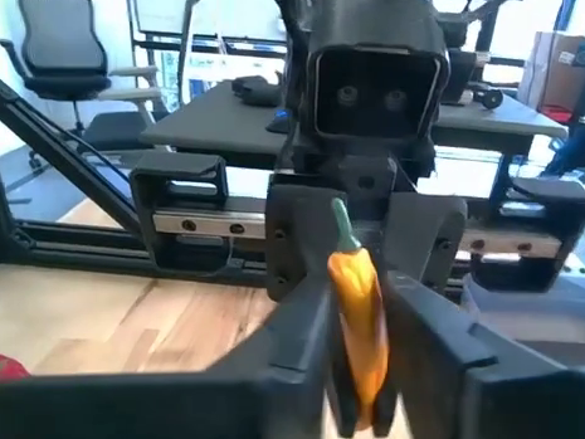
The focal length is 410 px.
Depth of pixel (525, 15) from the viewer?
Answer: 284.0 centimetres, roughly.
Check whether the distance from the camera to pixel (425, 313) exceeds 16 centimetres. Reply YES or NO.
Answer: NO
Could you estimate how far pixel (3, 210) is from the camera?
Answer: Somewhere near 49.2 centimetres.
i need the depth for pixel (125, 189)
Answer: It's roughly 48.0 centimetres from the lens.
